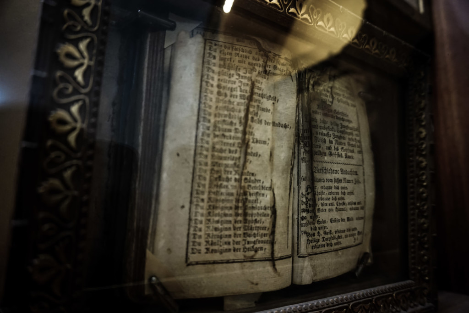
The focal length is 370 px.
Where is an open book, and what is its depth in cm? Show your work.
Location: (258, 172)
Endpoints: (250, 292), (265, 42)
Size in pixels = √((265 - 250)² + (292 - 42)²) = 250 px
Actual size ≈ 15.6 cm
Distance from the camera = focal length × actual size / size in pixels = 370 × 15.6 / 250 = 23.1 cm
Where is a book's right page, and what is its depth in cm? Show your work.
Location: (331, 176)
Endpoints: (328, 277), (335, 67)
Size in pixels = √((335 - 328)² + (277 - 67)²) = 210 px
Actual size ≈ 15.4 cm
Distance from the camera = focal length × actual size / size in pixels = 370 × 15.4 / 210 = 27.1 cm
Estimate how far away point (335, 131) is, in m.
0.277
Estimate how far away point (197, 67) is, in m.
0.216
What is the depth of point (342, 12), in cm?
27.1
